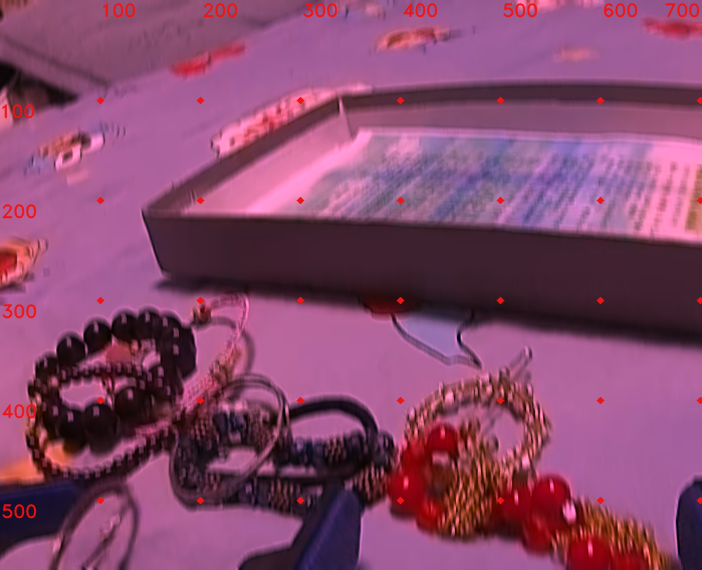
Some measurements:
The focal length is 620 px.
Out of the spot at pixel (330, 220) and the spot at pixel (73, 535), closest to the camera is the spot at pixel (73, 535).
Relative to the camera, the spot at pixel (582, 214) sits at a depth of 262 mm.
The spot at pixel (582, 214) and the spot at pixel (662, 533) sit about 172 mm from each other.
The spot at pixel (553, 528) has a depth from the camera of 124 mm.
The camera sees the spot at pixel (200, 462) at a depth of 183 mm.
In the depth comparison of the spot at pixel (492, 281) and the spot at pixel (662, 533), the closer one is the spot at pixel (662, 533).
